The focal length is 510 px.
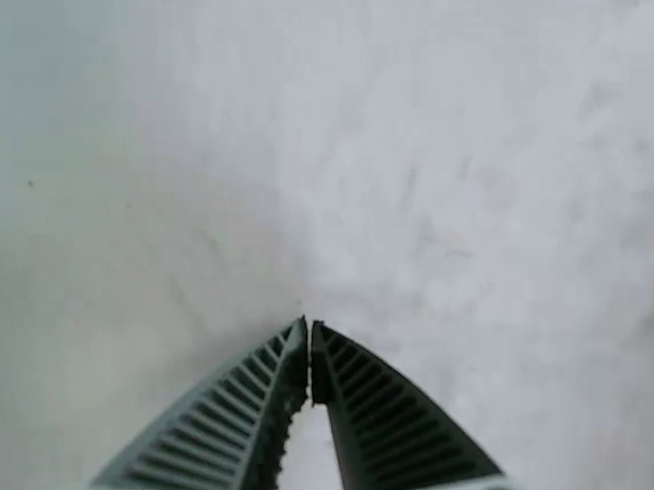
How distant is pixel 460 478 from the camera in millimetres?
80

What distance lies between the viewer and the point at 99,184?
0.124 metres

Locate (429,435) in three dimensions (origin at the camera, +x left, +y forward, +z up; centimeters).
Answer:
(-1.8, 8.8, -3.3)

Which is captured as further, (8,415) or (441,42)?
(8,415)

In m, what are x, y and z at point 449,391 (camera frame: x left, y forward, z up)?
(-0.030, 0.125, -0.036)

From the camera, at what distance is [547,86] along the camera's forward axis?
0.114m

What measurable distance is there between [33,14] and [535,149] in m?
0.119

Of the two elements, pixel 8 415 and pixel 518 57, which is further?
pixel 8 415

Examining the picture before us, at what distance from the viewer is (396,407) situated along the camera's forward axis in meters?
0.096

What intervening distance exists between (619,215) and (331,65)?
0.243 ft

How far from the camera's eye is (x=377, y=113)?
117mm

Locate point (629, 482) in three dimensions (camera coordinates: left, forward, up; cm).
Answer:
(-7.5, 12.6, -5.9)

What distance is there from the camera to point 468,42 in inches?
4.48

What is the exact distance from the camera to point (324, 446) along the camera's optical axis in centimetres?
12.9

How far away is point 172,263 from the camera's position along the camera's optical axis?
125 millimetres

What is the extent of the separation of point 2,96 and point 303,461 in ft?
0.374

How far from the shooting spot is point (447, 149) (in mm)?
117

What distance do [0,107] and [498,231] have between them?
121 millimetres

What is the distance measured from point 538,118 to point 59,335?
0.414 feet

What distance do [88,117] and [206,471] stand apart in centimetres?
8.5
